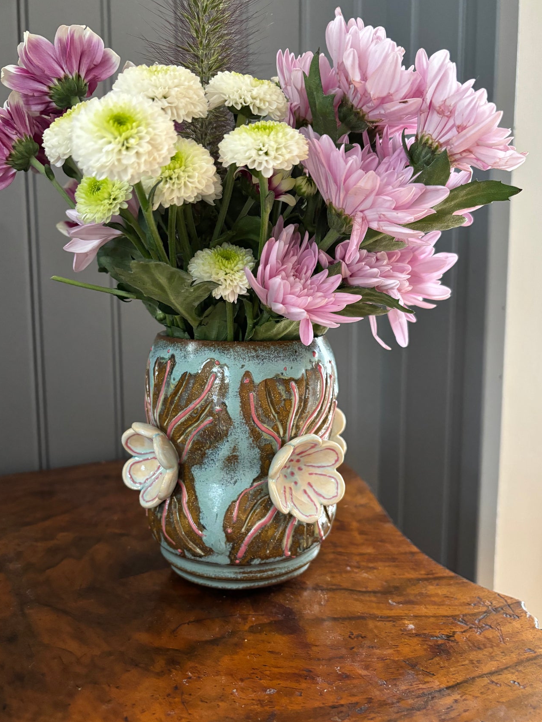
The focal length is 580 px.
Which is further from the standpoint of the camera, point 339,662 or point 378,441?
point 378,441

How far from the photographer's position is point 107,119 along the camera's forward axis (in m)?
0.40

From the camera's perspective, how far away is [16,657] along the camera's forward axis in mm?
485

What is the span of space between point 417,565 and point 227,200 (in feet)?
1.44

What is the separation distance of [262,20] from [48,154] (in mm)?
699

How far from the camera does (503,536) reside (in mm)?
891

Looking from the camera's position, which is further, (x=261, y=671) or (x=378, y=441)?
(x=378, y=441)

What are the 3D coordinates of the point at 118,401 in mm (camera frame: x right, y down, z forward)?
(-272, 72, 1038)

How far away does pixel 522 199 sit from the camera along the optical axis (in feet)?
2.74

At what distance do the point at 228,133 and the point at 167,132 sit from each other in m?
0.14

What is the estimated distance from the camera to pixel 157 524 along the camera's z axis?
585 millimetres

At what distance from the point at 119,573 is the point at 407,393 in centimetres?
66

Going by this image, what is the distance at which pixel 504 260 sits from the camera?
2.78 ft

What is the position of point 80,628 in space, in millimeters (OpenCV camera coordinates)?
(-173, 244, 529)

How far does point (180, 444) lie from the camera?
1.83 feet

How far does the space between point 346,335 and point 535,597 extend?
56 centimetres

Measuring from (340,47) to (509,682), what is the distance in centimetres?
52

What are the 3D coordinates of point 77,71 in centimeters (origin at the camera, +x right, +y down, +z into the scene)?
(-17, -26, 52)

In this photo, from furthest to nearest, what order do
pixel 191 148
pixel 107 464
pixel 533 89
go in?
pixel 107 464 → pixel 533 89 → pixel 191 148

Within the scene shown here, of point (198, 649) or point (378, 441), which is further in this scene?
point (378, 441)

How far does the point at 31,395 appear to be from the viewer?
98 centimetres

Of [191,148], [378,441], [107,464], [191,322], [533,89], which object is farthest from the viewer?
[378,441]

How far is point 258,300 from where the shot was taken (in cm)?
54
